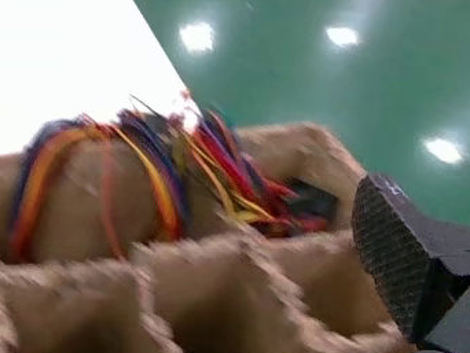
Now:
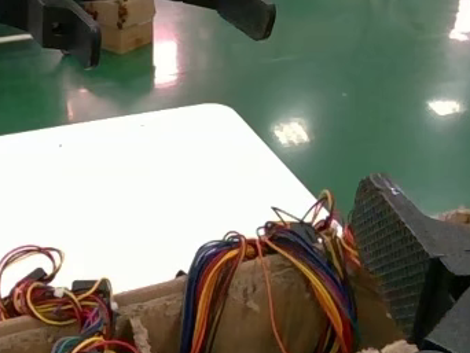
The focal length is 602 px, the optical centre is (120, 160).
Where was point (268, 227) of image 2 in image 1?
[123, 115]
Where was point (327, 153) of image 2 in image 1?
[226, 63]
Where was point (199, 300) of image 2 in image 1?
[34, 176]
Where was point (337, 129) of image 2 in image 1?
[239, 40]
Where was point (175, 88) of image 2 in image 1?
out of view
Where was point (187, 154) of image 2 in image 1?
[75, 35]
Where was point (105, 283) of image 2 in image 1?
out of view
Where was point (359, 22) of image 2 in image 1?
out of view
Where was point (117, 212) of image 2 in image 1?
out of view
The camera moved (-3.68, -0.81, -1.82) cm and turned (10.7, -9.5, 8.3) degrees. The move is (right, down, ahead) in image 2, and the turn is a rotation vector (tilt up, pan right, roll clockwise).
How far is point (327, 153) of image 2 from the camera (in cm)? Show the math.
Match in image 1: (226, 63)
Lens distortion: small
With the camera's turn undone = (226, 63) rotated by (-10.7, 9.5, -8.3) degrees = (323, 152)
Parallax in x = 323 − 327 = -4 px, too small to triangulate
Estimated depth ≈ 200.8 cm
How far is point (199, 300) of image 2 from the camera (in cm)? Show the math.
Match in image 1: (34, 176)
Lens distortion: small
With the camera's turn undone = (34, 176) rotated by (-10.7, 9.5, -8.3) degrees = (145, 295)
Parallax in x = 145 − 199 = -54 px
Pixels from centre = 145 − 120 = 25 px
Depth = (focal length × move right − pixels from centre × move ahead) / parallax = (602 × (-3.68) − 25 × (-1.82)) / (-54) = (-2215.36 − (-45.5)) / (-54) = -2169.86 / (-54) = 40.2 cm
